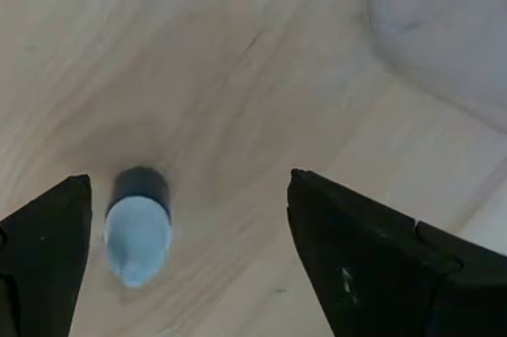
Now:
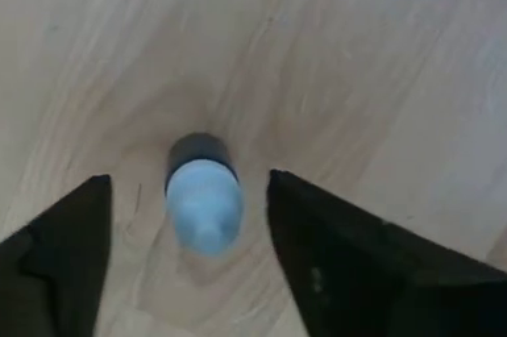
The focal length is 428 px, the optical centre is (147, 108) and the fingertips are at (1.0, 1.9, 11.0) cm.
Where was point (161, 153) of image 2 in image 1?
[109, 178]
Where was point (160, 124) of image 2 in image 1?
[113, 151]
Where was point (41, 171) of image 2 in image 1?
out of view
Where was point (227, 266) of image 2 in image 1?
[145, 292]
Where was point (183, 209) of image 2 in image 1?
[118, 239]
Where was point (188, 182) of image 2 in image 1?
[125, 215]
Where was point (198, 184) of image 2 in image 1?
[133, 219]
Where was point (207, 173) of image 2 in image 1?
[143, 209]
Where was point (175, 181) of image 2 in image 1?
[115, 211]
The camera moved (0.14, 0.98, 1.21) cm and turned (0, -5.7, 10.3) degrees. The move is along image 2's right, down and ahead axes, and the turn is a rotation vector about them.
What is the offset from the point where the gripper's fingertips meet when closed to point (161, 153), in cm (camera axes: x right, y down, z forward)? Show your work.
Same point in image 1: (109, 178)
Lens distortion: small
Corrected for the turn = (109, 178) rotated by (0, 5.7, -10.3) degrees = (165, 180)
Shift in y = 180 − 153 = 27 px
Pixels from centre = 180 − 108 = 72 px
Depth = (focal length × move down − pixels from centre × move ahead) ÷ shift = (428 × 0.98 − 72 × 1.21) ÷ 27 = (419.44 − 87.12) ÷ 27 = 332.32 ÷ 27 = 12.3 cm
Right of the camera = (x − centre x) × depth ÷ focal length = (161 − 147) × 12.3 ÷ 428 = 0.4 cm
Down from the camera = (y − centre y) × depth ÷ focal length = (153 − 108) × 12.3 ÷ 428 = 1.3 cm
From the fingertips = (right, down, depth) − fingertips = (0.4, 1.3, 12.3) − (1.0, 1.9, 11.0) = (-0.6, -0.6, 1.3) cm
Between the fingers? maybe
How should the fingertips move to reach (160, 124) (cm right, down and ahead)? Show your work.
Same point in image 1: (113, 151)
Lens distortion: small
Corrected for the turn = (113, 151) rotated by (0, 5.7, -10.3) degrees = (164, 152)
Shift in y = 152 − 124 = 28 px
Pixels from centre = 152 − 108 = 44 px
Depth = (focal length × move down − pixels from centre × move ahead) ÷ shift = (428 × 0.98 − 44 × 1.21) ÷ 28 = (419.44 − 53.24) ÷ 28 = 366.2 ÷ 28 = 13.1 cm
Right of the camera = (x − centre x) × depth ÷ focal length = (160 − 147) × 13.1 ÷ 428 = 0.4 cm
Down from the camera = (y − centre y) × depth ÷ focal length = (124 − 108) × 13.1 ÷ 428 = 0.5 cm
From the fingertips = (right, down, depth) − fingertips = (0.4, 0.5, 13.1) − (1.0, 1.9, 11.0) = (-0.6, -1.4, 2.1) cm
Between the fingers? no
